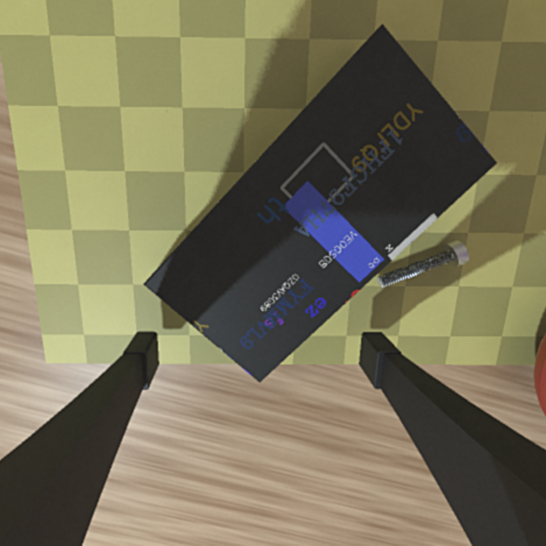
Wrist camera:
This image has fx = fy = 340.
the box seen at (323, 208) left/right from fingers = right by 23 millimetres
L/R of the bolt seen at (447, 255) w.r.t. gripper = right
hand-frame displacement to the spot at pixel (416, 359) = right by 83 millimetres, down by 15 millimetres, forward by 18 millimetres
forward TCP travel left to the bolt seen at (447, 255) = 10 millimetres
